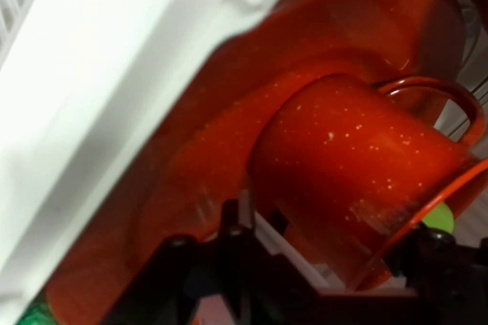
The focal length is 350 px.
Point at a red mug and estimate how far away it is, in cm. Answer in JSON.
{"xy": [356, 168], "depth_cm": 14.4}
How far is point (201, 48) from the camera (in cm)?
8.2
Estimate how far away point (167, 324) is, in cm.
8.9
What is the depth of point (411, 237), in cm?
13.1
